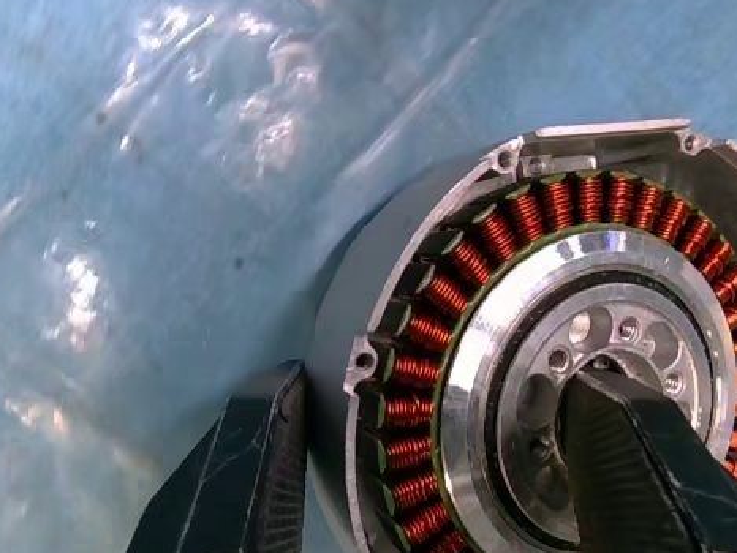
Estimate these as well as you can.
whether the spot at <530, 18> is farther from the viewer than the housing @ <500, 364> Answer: yes
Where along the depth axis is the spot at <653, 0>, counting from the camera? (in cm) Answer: about 12.8 cm
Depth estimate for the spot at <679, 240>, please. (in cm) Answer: about 10.8 cm
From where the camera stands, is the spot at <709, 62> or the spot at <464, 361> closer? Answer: the spot at <464, 361>
